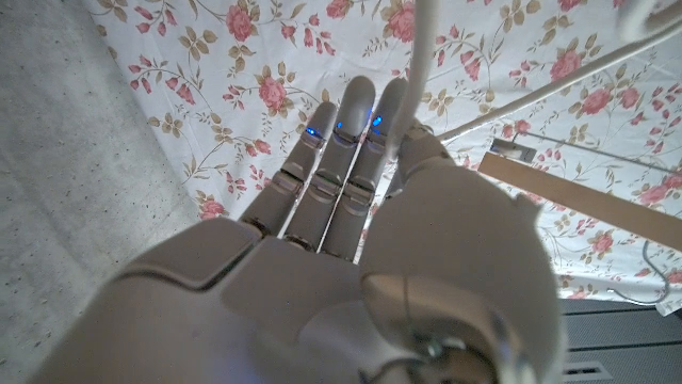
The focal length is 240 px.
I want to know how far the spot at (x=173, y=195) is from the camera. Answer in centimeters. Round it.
The spot at (x=173, y=195) sits about 73cm away.

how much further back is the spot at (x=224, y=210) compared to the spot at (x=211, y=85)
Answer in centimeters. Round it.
Estimated 17cm.

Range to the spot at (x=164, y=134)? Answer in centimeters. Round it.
The depth is 54cm.

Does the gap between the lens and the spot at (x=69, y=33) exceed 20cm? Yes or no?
yes

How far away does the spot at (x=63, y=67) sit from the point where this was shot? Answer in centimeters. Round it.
Somewhere near 45cm.

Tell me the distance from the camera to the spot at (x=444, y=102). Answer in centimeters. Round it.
Roughly 51cm from the viewpoint.

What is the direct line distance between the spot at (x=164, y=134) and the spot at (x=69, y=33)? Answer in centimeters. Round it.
Best guess: 21cm.

